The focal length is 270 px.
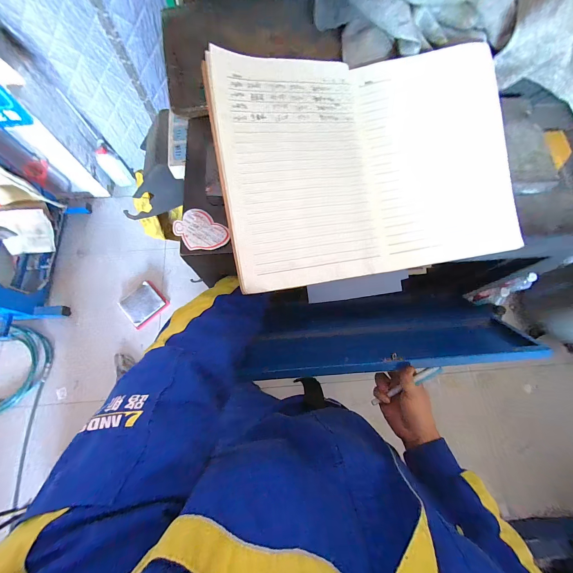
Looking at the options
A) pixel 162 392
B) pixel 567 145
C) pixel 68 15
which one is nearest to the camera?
pixel 162 392

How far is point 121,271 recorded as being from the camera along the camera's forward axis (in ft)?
5.430

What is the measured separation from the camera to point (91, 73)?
3.450ft

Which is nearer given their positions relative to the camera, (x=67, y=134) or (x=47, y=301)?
(x=67, y=134)

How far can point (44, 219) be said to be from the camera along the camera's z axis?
53.39 inches

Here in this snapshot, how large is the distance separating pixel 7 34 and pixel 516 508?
2615mm

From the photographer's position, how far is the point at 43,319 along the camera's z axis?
1414mm

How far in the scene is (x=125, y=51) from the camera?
0.980 meters

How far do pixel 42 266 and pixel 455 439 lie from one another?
7.710ft

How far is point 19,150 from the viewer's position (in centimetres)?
117.4

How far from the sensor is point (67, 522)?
0.497ft

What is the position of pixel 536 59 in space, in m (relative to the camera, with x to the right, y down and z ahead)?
(0.301, -0.273, 0.321)

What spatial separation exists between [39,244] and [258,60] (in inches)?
64.77

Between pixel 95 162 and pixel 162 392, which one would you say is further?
pixel 95 162

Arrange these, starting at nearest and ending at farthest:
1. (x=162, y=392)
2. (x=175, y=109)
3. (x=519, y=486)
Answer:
1. (x=162, y=392)
2. (x=175, y=109)
3. (x=519, y=486)

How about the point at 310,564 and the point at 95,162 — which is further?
the point at 95,162

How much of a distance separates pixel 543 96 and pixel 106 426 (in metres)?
0.656

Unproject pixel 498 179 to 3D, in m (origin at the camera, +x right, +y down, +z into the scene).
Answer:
(0.269, -0.136, 0.339)

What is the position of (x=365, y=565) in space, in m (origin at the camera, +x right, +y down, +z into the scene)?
(0.048, 0.170, 0.163)

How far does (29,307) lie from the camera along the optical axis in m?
1.383

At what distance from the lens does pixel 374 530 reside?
0.608ft

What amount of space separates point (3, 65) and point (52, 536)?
1405 millimetres

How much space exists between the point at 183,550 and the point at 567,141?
2.035 ft
